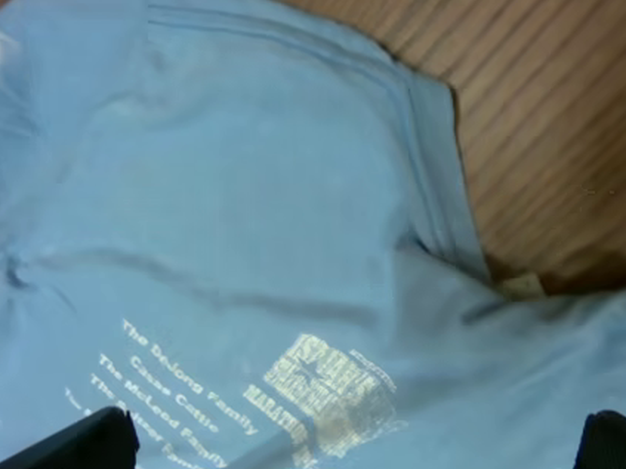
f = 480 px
* **the T-shirt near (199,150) fingertip range:** 208 mm
